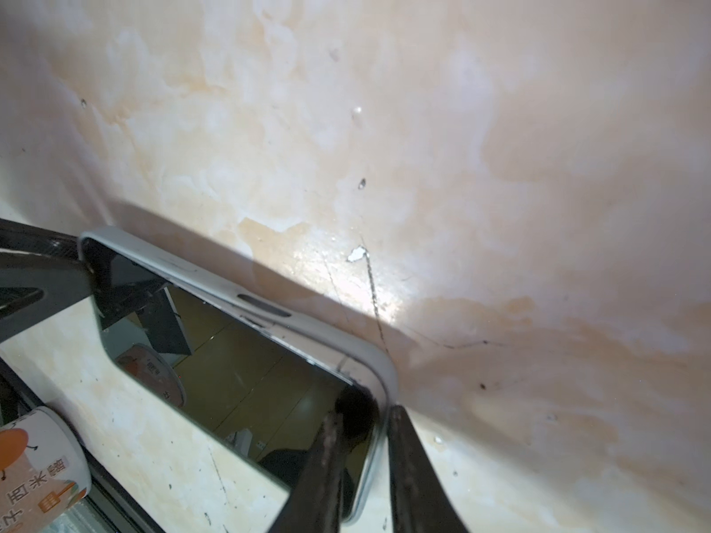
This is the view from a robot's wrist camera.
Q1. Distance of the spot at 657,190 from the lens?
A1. 6.2 centimeters

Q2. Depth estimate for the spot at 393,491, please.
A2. 9.3 centimeters

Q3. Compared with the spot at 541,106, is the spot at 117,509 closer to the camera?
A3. No

